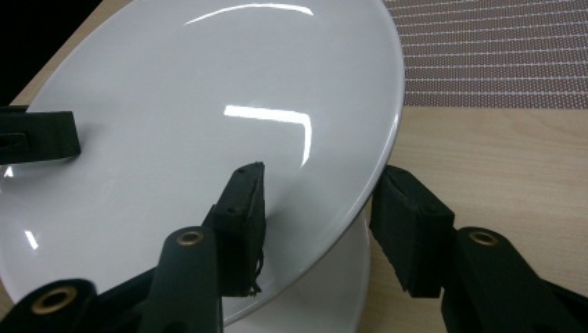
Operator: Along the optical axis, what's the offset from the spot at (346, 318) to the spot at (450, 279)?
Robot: approx. -8.5cm
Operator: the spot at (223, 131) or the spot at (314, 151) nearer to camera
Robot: the spot at (314, 151)
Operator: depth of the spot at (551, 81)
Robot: approx. 19.0cm
